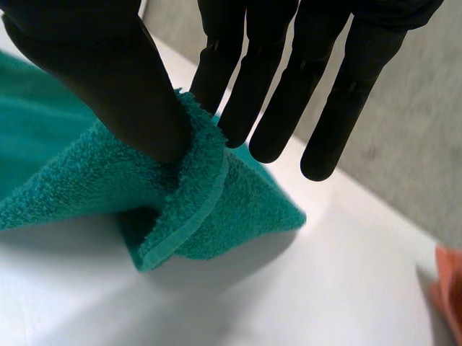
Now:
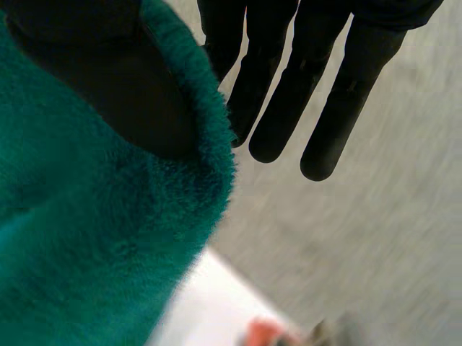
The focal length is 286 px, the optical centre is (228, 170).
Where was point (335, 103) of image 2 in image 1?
on the gripper
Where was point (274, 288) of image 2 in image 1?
[443, 223]
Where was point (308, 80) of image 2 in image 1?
on the gripper
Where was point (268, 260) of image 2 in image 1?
[433, 192]
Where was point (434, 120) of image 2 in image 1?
out of view
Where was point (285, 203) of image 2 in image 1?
[458, 123]
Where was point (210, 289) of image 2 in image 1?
[372, 219]
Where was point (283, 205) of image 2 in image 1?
[454, 126]
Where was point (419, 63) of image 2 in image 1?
out of view
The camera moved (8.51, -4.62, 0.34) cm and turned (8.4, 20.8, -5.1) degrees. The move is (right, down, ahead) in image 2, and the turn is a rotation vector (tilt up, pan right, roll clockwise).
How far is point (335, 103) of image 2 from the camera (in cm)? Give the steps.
In image 1: it moves with the camera, so can't triangulate
Depth by eye ≈ 11.7 cm
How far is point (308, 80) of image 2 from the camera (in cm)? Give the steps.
In image 1: it moves with the camera, so can't triangulate
Depth by eye ≈ 12.6 cm
